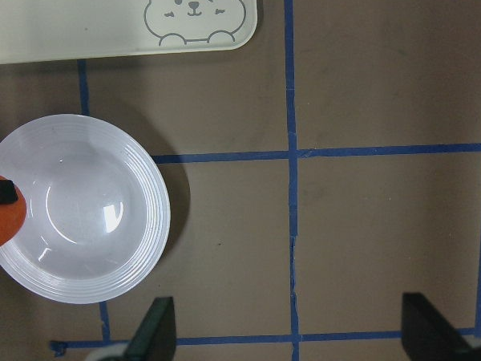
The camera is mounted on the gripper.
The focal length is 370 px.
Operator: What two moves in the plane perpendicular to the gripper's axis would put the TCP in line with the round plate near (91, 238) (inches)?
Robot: Left by 8.6 in, down by 2.4 in.
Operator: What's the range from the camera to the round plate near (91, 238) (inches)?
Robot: Approx. 18.1 in.
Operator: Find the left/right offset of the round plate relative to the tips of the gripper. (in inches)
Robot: Left by 8.6 in.
